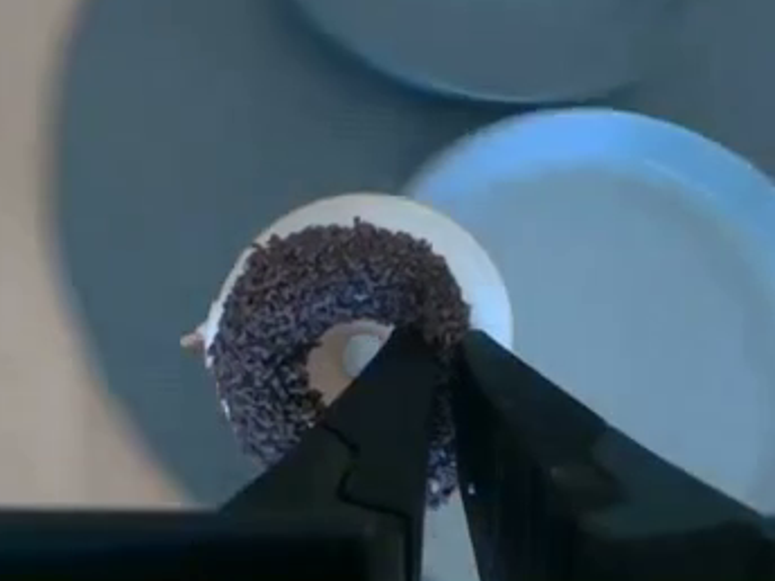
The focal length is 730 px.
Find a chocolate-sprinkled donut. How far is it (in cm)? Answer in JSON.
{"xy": [325, 341], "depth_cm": 11.0}
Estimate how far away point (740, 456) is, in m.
0.27
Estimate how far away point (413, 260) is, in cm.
10.8
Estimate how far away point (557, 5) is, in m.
0.30
